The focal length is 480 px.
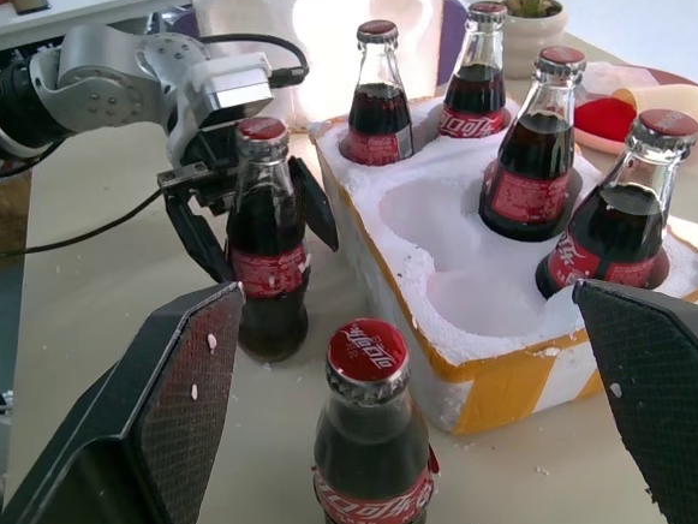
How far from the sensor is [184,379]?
0.227 feet

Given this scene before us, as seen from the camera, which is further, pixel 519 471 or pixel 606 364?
pixel 519 471

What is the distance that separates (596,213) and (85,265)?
16.74 inches

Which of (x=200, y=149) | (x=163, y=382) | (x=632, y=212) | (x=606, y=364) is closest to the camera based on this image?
(x=163, y=382)

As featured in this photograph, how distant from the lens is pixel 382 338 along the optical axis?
0.546 feet

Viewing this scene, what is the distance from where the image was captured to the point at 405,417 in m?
0.178

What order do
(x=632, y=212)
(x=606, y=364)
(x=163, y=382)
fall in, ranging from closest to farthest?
(x=163, y=382) → (x=606, y=364) → (x=632, y=212)

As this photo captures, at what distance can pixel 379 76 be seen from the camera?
1.089 feet

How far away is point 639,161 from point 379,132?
173 millimetres

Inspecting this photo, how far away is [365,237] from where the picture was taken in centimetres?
31.2

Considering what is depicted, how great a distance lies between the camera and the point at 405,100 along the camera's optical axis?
350 millimetres

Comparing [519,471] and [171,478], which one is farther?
[519,471]

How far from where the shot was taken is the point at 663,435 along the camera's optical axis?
72 mm

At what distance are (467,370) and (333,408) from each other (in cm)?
8.3

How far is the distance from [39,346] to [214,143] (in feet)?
0.782

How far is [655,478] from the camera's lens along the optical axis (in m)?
0.074

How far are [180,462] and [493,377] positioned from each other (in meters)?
0.204

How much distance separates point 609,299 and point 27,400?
1.309 feet

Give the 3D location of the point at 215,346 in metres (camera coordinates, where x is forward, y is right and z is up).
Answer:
(0.084, -0.024, -0.015)

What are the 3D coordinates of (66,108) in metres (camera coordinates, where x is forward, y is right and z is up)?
(0.317, -0.192, 0.104)

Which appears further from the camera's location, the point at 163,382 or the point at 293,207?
the point at 293,207

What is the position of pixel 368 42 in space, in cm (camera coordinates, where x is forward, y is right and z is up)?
(31.7, 1.3, 14.6)

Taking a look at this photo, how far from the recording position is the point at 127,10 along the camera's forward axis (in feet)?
3.509
